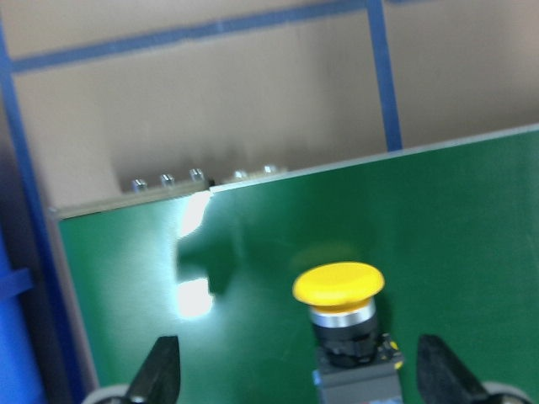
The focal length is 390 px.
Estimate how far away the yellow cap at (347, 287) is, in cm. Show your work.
Physical size: about 4.3 cm
Opposite edges: (293, 287), (382, 287)
Size in pixels = 382 - 293 = 89 px
Depth = focal length * physical size / size in pixels = 390 * 4.3 / 89 = 18.8 cm
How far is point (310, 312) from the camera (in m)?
0.193
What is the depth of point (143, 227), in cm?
19.0
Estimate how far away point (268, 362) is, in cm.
19.7
